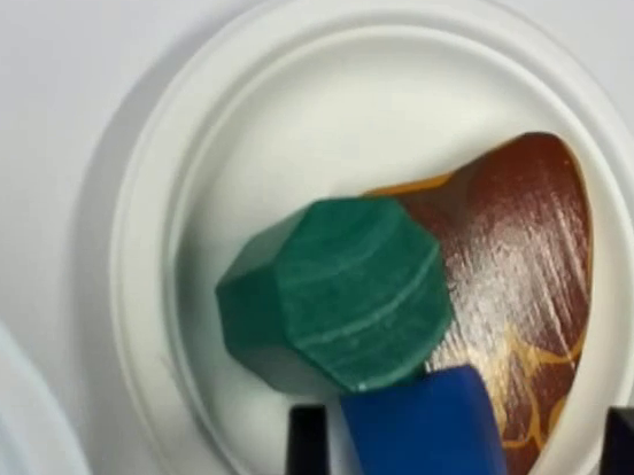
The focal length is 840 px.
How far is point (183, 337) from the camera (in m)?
0.187
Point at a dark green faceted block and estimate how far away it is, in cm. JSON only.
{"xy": [362, 295], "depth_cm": 16.8}
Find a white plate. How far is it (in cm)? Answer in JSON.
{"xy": [362, 96], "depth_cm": 20.6}
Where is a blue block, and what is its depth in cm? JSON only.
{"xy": [430, 450], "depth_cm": 19.3}
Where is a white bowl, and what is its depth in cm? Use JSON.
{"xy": [29, 404], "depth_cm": 12.5}
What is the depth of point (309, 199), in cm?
20.3
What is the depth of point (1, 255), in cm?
17.7
